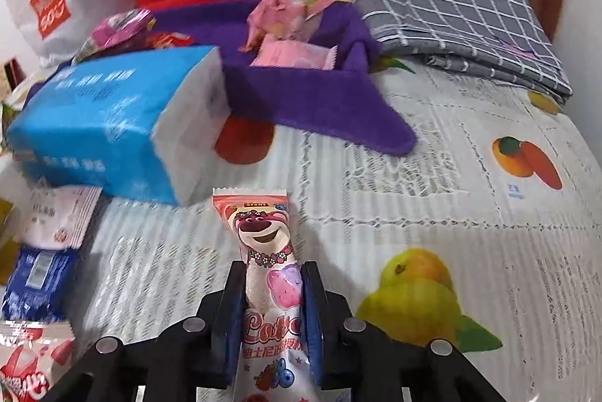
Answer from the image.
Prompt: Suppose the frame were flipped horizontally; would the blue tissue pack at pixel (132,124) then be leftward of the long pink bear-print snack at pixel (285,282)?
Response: No

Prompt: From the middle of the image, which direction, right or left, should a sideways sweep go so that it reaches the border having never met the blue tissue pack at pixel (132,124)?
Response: Right

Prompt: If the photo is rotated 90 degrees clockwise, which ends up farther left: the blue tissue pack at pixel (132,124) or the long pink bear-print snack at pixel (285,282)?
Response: The long pink bear-print snack

